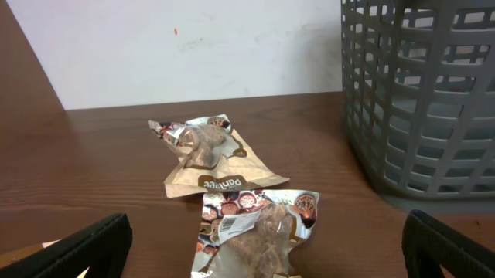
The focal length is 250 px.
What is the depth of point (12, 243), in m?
0.309
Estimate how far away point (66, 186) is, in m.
0.394
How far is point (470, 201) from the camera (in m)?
0.267
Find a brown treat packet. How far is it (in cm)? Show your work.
Pixel: (258, 221)
Edges: (199, 233), (310, 233)
Size in pixels = 310 − 199 = 111 px
Physical size ≈ 12.1 cm
Depth = focal length × physical size / size in pixels = 250 × 12.1 / 111 = 27.3 cm
